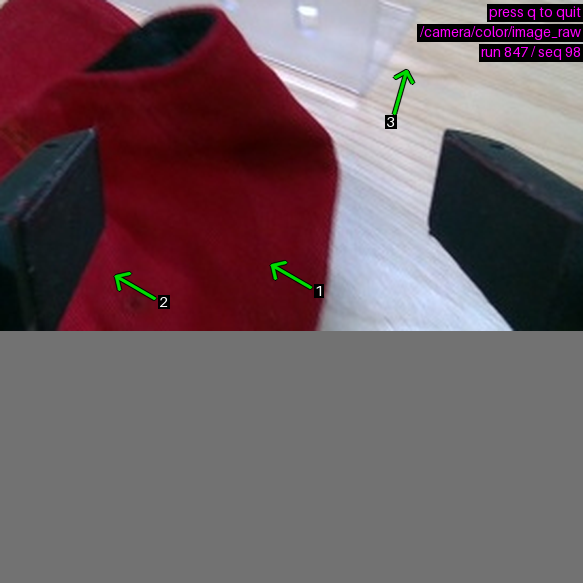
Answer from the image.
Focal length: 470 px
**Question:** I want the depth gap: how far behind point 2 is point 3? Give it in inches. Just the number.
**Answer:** 2.4

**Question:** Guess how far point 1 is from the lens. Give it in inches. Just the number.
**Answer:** 6.4

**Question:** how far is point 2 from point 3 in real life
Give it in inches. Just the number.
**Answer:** 6.1

